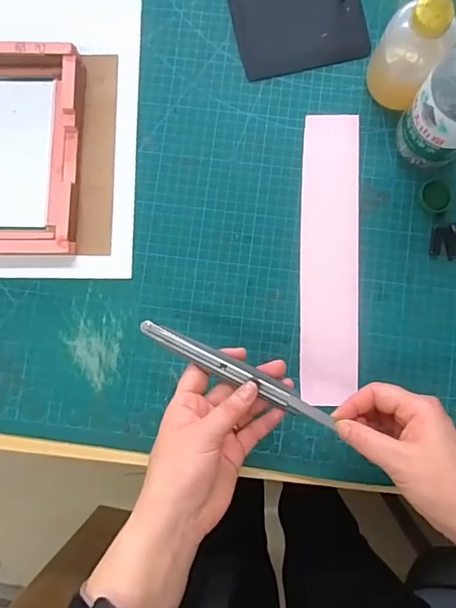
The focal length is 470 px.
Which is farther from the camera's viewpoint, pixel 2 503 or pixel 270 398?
pixel 2 503

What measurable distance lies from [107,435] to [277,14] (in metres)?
0.446

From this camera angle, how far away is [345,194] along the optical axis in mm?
438

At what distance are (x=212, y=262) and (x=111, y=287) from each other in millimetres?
100

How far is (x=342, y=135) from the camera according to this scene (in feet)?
1.439

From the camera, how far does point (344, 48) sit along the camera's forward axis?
0.440m

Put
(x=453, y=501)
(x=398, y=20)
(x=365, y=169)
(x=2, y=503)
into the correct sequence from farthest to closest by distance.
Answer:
(x=2, y=503)
(x=365, y=169)
(x=398, y=20)
(x=453, y=501)

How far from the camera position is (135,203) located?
47.2 cm

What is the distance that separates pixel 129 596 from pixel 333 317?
0.260m

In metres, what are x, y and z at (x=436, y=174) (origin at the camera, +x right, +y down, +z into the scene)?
(0.202, -0.125, 0.431)

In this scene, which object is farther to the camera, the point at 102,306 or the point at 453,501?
the point at 102,306

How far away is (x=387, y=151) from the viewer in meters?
0.439

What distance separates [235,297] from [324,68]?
245mm

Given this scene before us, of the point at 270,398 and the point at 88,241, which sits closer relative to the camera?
the point at 270,398

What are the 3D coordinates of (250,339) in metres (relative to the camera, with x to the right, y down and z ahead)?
(0.023, 0.032, 0.459)

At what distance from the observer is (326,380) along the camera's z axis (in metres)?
0.442

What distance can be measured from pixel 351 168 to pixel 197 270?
179mm

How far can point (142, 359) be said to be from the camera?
467 mm

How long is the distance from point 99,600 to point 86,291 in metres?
0.259

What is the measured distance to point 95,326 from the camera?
18.83 inches

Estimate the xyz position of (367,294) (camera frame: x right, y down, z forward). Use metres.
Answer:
(0.134, -0.010, 0.442)

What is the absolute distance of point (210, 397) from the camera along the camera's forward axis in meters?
0.393

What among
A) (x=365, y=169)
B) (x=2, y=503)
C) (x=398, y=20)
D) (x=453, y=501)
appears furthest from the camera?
(x=2, y=503)
